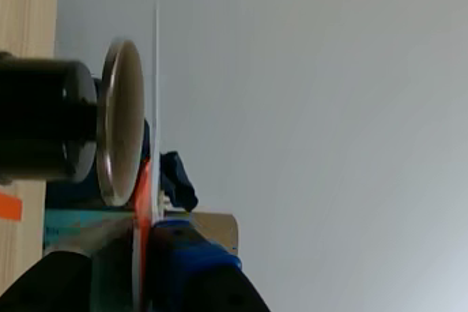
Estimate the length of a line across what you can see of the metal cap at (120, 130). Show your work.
Actual size ≈ 4.8 cm
Edges: (116, 206), (125, 40)
Size in pixels = √((125 − 116)² + (206 − 40)²) = 166 px
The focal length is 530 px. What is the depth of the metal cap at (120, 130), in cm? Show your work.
Depth = focal length × actual size / size in pixels = 530 × 4.8 / 166 = 15.3 cm
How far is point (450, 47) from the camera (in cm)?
98.6
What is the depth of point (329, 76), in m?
1.030
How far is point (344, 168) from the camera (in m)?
1.134
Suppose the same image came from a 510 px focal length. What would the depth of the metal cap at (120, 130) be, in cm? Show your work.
Depth = focal length × actual size / size in pixels = 510 × 4.8 / 166 = 14.7 cm
